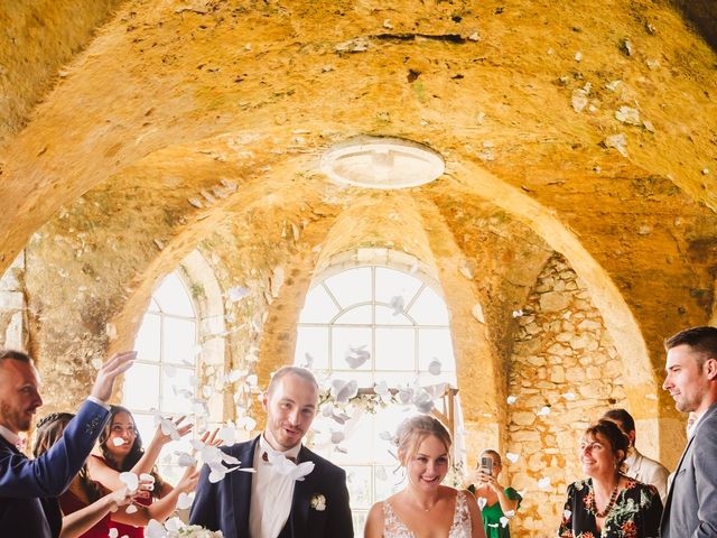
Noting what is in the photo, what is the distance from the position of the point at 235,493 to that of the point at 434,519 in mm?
854

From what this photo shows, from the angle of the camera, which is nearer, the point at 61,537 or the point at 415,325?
the point at 61,537

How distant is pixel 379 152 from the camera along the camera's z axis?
21.6ft

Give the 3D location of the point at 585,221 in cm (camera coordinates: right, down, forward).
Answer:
(189, -40, 712)

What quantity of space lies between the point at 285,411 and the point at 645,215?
487 cm

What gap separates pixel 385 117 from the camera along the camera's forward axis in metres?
5.87

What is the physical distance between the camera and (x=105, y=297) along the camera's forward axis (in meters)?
7.27

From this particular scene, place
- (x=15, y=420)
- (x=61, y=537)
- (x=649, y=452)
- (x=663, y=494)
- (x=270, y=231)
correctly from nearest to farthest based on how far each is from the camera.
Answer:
(x=15, y=420), (x=61, y=537), (x=663, y=494), (x=649, y=452), (x=270, y=231)

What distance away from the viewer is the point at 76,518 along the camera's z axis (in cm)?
347

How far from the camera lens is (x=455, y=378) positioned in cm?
1037

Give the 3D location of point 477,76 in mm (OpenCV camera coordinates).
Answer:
(685, -1104, 4895)

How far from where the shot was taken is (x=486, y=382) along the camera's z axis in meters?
9.24

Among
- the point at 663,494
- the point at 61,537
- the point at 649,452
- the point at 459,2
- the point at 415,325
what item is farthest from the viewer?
the point at 415,325

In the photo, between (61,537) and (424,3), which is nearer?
(61,537)

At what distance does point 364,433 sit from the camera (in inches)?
416

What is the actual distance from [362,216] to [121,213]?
115 inches

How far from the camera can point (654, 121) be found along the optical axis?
4.55 meters

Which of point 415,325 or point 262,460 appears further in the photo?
point 415,325

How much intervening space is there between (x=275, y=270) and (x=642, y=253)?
3.81 m

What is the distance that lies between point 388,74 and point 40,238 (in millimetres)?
3607

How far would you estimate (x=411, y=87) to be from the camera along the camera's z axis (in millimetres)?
5219

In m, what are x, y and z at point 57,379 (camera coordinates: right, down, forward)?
(-2.43, 0.89, 6.88)

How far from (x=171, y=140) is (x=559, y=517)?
6049 millimetres
